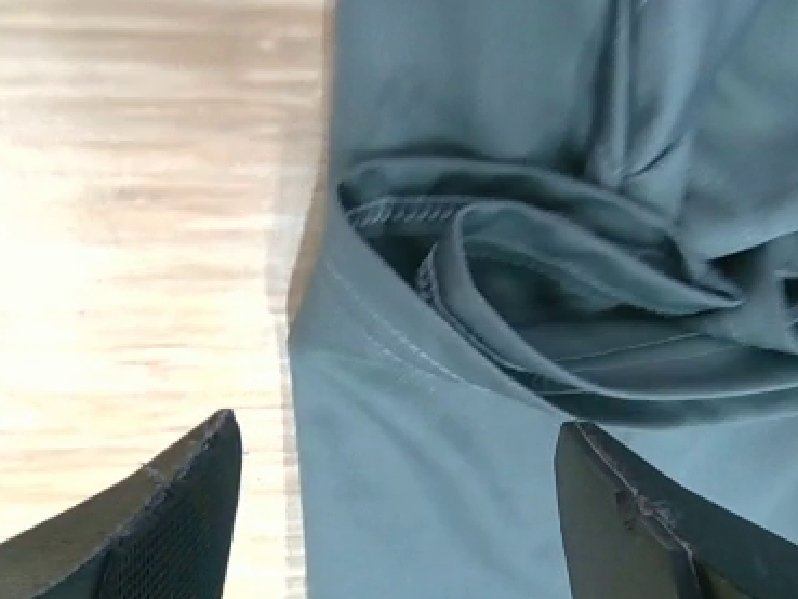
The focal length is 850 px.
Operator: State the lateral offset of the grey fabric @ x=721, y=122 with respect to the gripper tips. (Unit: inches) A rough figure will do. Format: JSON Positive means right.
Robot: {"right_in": 3}
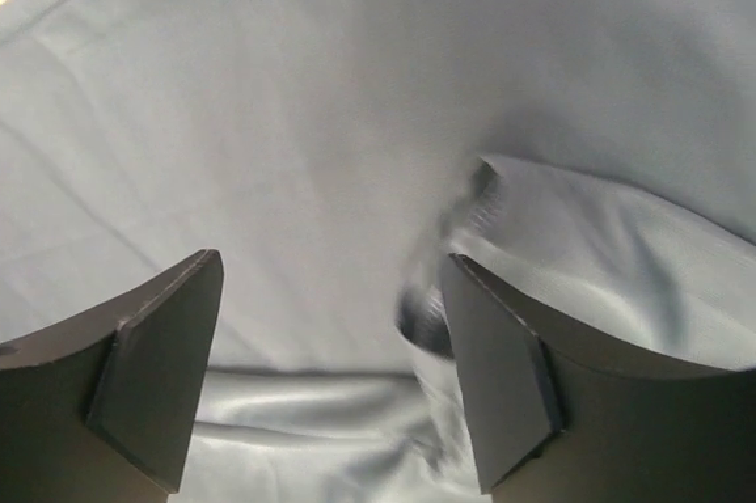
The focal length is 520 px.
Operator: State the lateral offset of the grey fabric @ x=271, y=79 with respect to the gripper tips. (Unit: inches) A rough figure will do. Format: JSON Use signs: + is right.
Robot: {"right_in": -1}
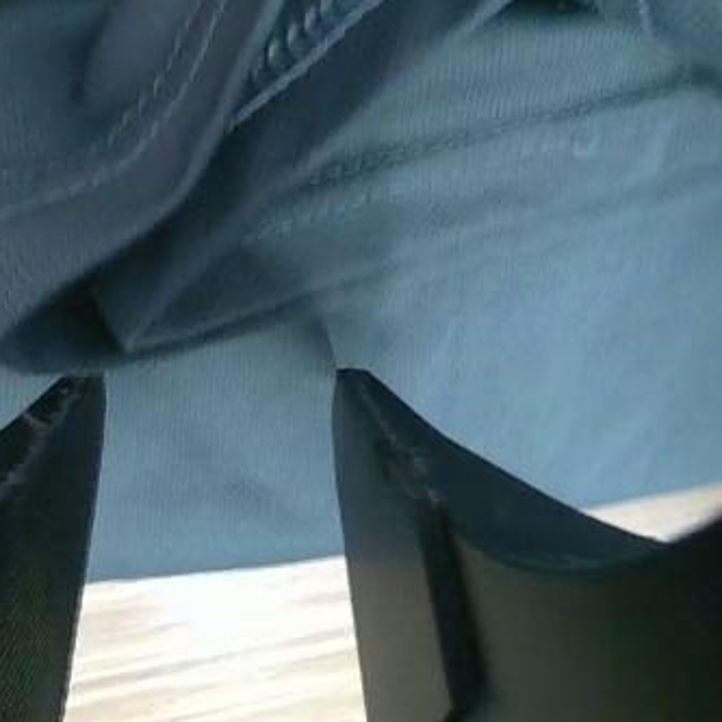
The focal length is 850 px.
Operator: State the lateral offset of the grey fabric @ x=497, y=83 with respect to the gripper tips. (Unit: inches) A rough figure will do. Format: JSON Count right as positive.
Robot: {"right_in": 2}
